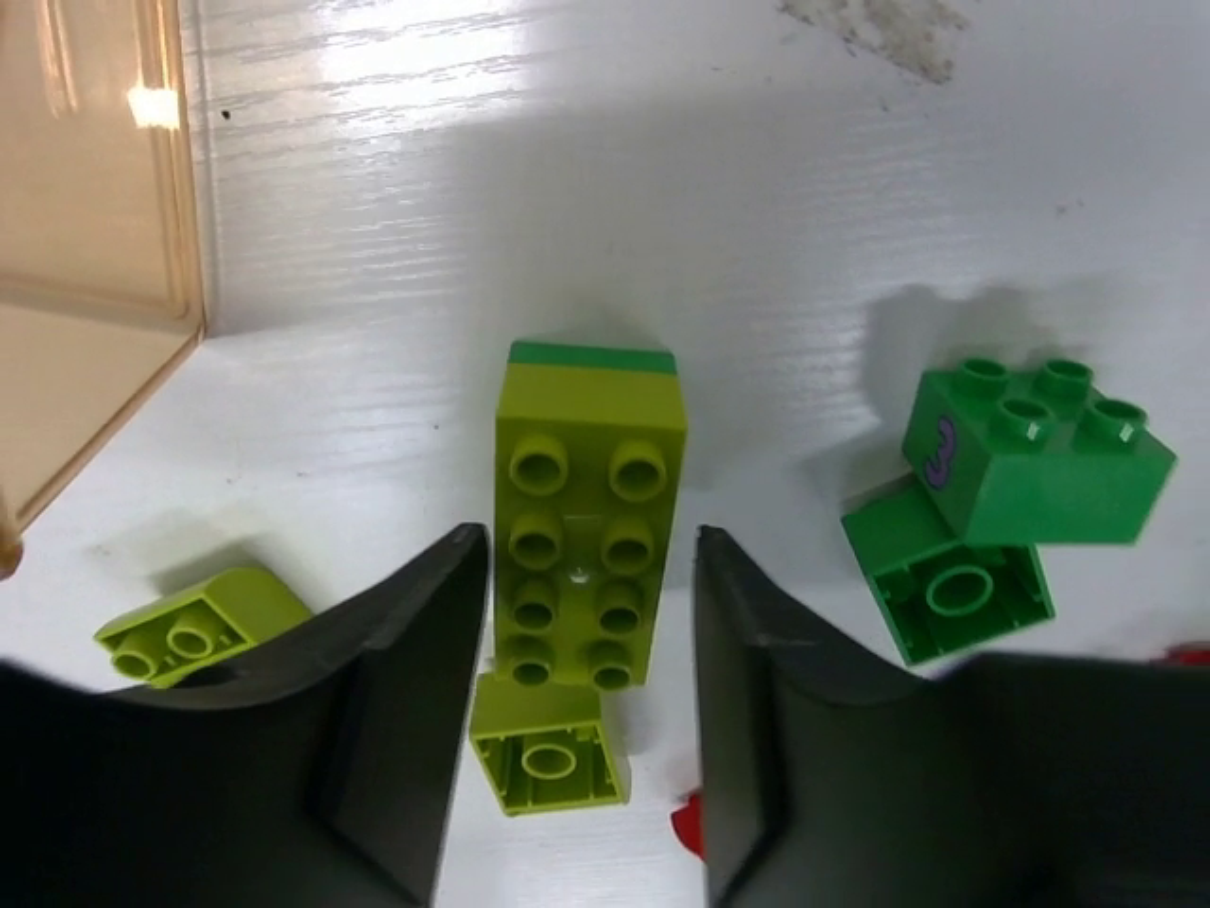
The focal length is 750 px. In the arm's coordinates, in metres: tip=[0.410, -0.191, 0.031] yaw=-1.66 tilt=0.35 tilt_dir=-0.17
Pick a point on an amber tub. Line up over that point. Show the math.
Amber tub: pixel (86, 209)
Where the gripper would land: (574, 543)
Error right in the picture ~ -0.084 m
Error up in the picture ~ 0.063 m
Picture right, in the arm's axes = (cos(yaw), sin(yaw)) = (cos(-1.66), sin(-1.66)) = (-0.089, -0.996)
Picture up, in the arm's axes = (-sin(yaw), cos(yaw)) = (0.996, -0.089)
Move = error right * picture right + error up * picture up = -0.084 * (-0.089, -0.996) + 0.063 * (0.996, -0.089) = (0.070, 0.078) m
New position = tip + move = (0.410, -0.191) + (0.070, 0.078) = (0.480, -0.113) m
Distance to move = sqrt(0.070**2 + 0.078**2) = 0.105 m
Lined up to begin with (within 0.02 m)? 0.105 >= 0.02, so no
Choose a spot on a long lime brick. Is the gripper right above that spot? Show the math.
Long lime brick: pixel (588, 464)
Where the gripper would land: (574, 543)
Error right in the picture ~ 0.003 m
Error up in the picture ~ 0.025 m
Picture right, in the arm's axes = (cos(yaw), sin(yaw)) = (cos(-1.66), sin(-1.66)) = (-0.089, -0.996)
Picture up, in the arm's axes = (-sin(yaw), cos(yaw)) = (0.996, -0.089)
Move = error right * picture right + error up * picture up = 0.003 * (-0.089, -0.996) + 0.025 * (0.996, -0.089) = (0.025, -0.005) m
New position = tip + move = (0.410, -0.191) + (0.025, -0.005) = (0.435, -0.196) m
Distance to move = sqrt(0.025**2 + (-0.005)**2) = 0.025 m
Lined up (within 0.02 m)? 0.025 >= 0.02, so no
